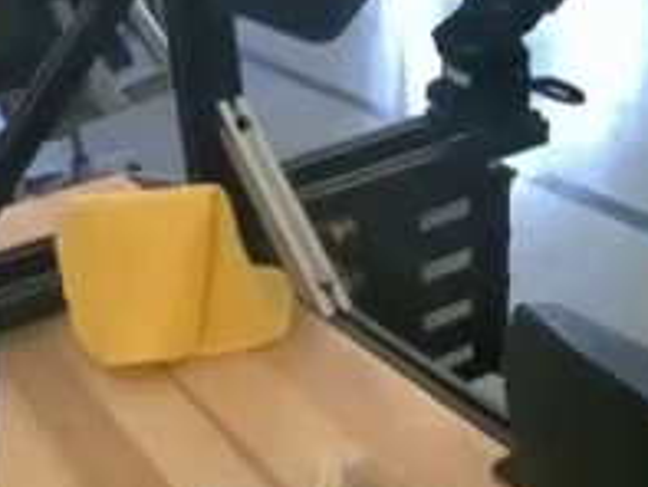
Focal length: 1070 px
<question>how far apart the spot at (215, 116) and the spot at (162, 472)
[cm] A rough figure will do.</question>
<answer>25 cm.</answer>
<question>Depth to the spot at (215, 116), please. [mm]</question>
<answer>678 mm.</answer>
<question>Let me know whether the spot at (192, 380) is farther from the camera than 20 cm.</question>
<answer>Yes.</answer>
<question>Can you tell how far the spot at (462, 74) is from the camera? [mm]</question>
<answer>824 mm.</answer>
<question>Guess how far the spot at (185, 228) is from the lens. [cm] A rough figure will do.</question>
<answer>60 cm.</answer>
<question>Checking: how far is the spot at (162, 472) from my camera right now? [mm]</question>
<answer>519 mm.</answer>
